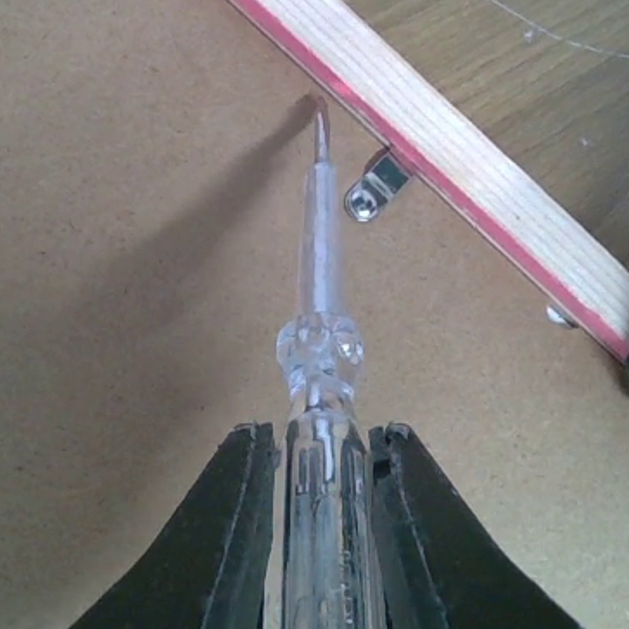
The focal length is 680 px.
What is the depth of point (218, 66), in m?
0.14
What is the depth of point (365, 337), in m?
0.14
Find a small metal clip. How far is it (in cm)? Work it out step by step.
Pixel: (382, 178)
Opposite edges: (351, 217), (396, 162)
Apparent size = sqrt((396 - 351)^2 + (217 - 162)^2) = 71 px
True size: about 1.6 cm
Distance = focal length * true size / apparent size = 680 * 1.6 / 71 = 15.3 cm
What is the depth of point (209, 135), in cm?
13.8
